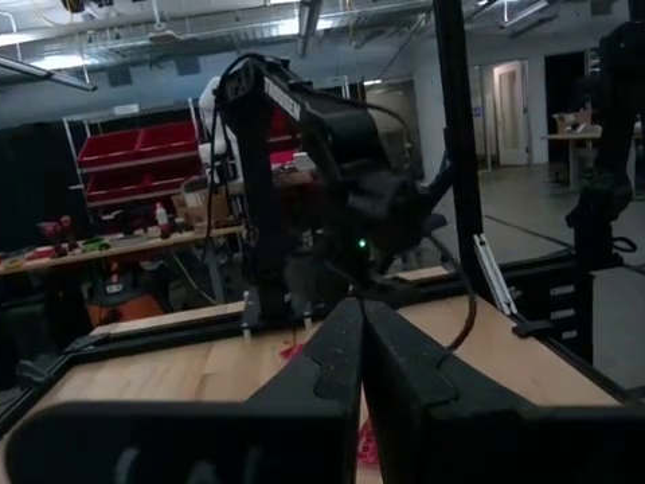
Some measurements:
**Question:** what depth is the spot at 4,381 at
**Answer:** 2.70 m

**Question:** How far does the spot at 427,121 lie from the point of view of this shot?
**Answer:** 5.01 m

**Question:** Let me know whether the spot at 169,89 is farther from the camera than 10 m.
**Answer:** no

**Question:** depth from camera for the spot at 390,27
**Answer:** 4.95 m

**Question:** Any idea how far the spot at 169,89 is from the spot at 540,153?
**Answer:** 4.39 m

